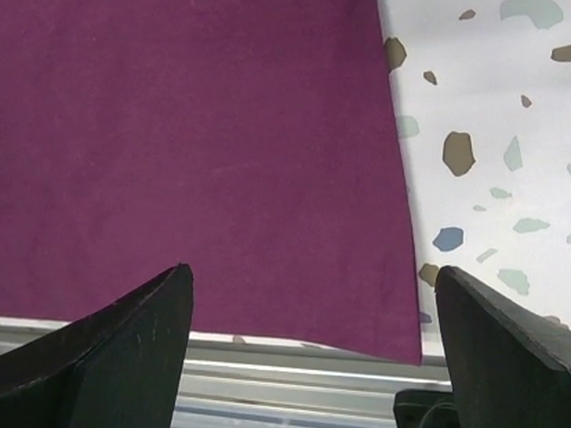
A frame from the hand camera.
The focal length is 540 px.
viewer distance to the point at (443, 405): 311 mm
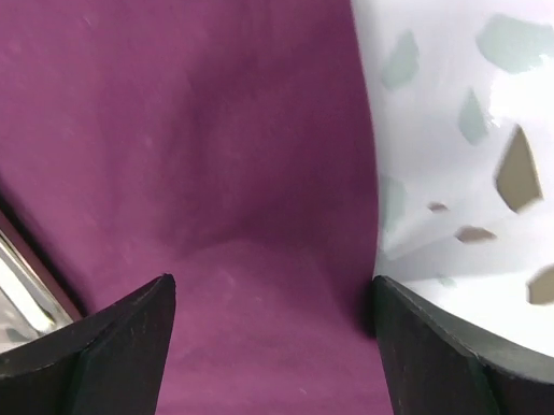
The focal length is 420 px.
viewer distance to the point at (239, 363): 195 mm
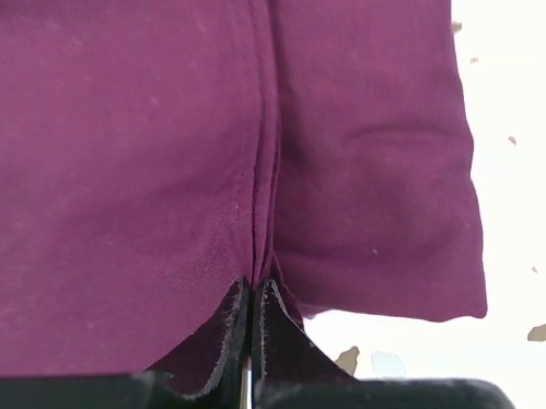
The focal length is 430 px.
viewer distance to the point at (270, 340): 90 mm
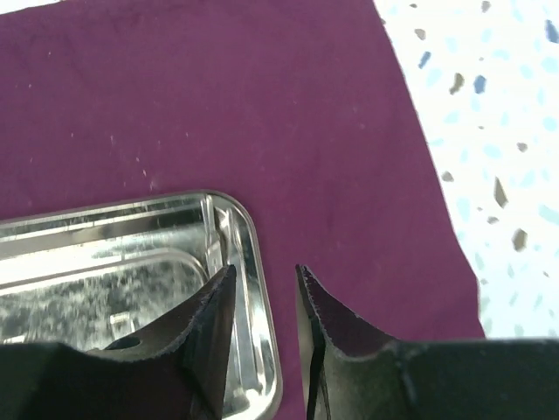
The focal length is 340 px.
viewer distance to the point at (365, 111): 252 mm
